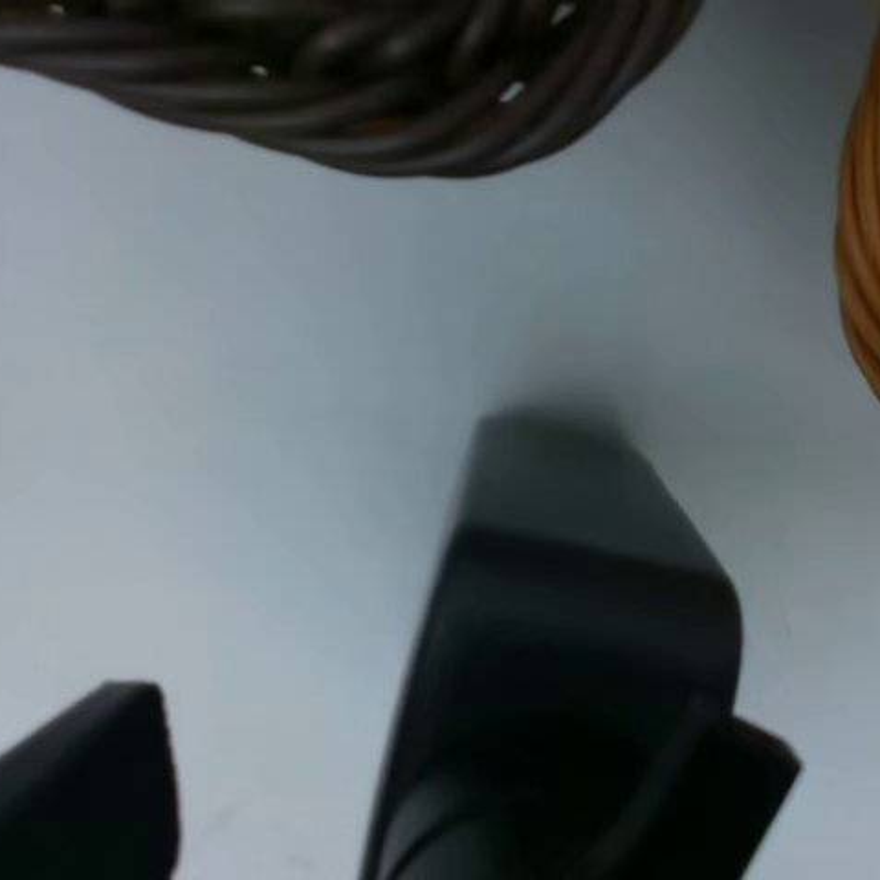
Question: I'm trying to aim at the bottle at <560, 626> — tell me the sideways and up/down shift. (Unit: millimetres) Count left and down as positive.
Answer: +4, -10

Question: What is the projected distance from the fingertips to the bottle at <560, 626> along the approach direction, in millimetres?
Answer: 5

